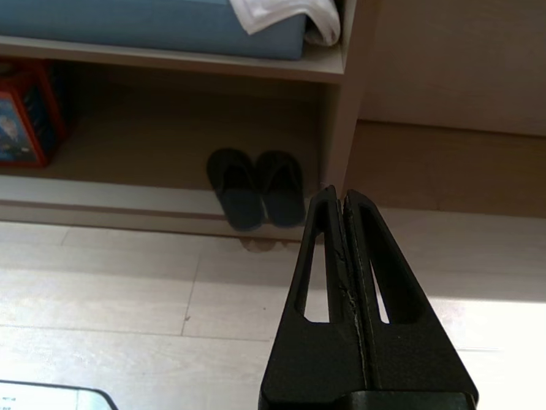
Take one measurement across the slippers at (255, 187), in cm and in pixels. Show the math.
Real span ≈ 20.7 cm
Endpoints: (214, 191), (303, 183)
Span in the image = √((303 − 214)² + (191 − 183)²) = 89 px
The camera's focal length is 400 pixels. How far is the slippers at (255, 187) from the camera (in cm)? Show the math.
Distance = focal length × real span ÷ span in the image = 400 × 20.7 ÷ 89 = 93.0 cm
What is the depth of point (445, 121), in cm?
133.1
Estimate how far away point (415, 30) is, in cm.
111.3
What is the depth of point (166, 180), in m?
0.943
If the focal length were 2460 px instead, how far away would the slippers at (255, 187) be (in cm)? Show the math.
Distance = focal length × real span ÷ span in the image = 2460 × 20.7 ÷ 89 = 572.2 cm
